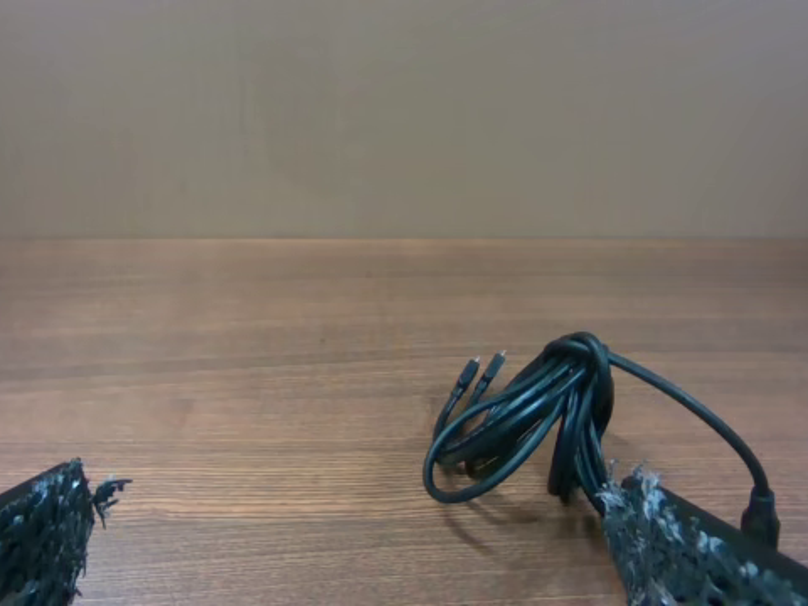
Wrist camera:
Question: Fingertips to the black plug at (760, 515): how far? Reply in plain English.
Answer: The Euclidean distance from the gripper fingertips to the black plug at (760, 515) is 28 centimetres.

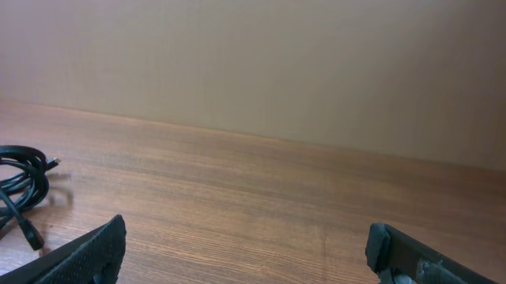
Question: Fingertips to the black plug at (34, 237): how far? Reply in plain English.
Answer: The Euclidean distance from the gripper fingertips to the black plug at (34, 237) is 31 centimetres.

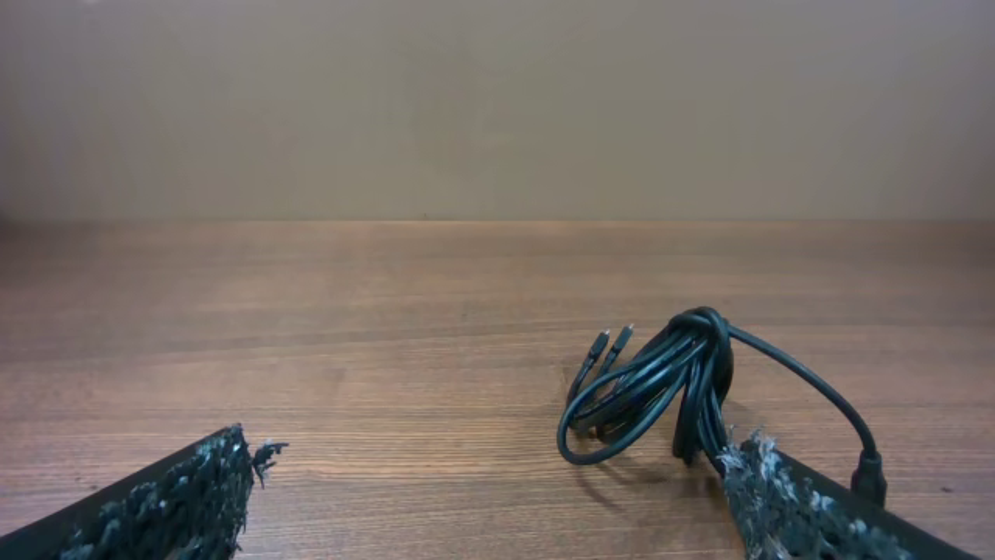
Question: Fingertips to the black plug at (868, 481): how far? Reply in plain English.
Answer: The Euclidean distance from the gripper fingertips to the black plug at (868, 481) is 28 centimetres.

